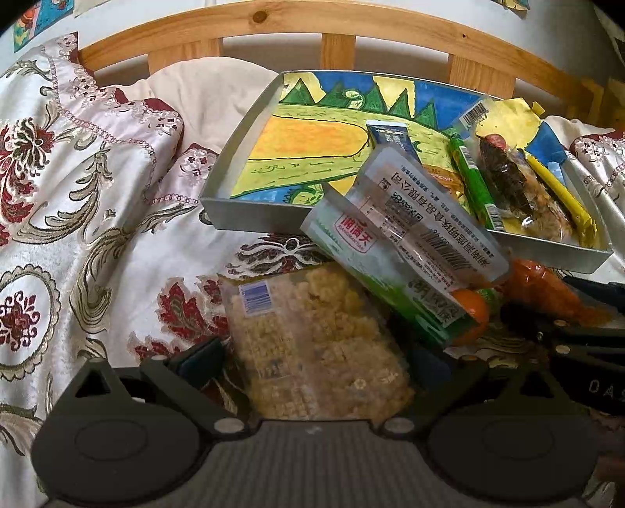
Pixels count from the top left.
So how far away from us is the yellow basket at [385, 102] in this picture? not in view
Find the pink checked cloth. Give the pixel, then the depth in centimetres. not in frame
Depth-wise, the cream pillow at [203, 97] or the surface at [423, 430]: which comes first? the surface at [423, 430]
floral bedspread visible? (yes/no) yes
How far is the surface at [336, 344] to the silver tray at [254, 215]? roughly 11.1 centimetres
